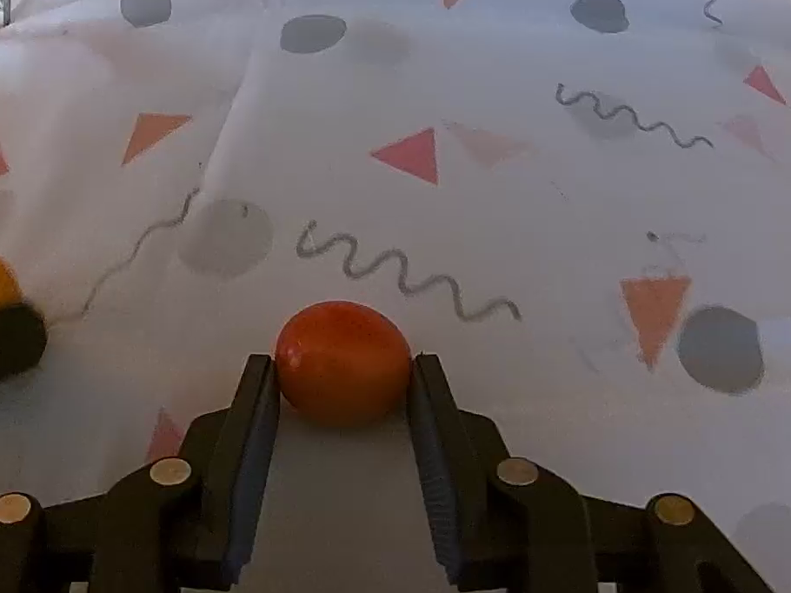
From where this photo was taken, how far away is the patterned cloth (inches)? No need to be exact. Number only. 6
Does the small red tomato have a width larger than 0.6 inches? yes
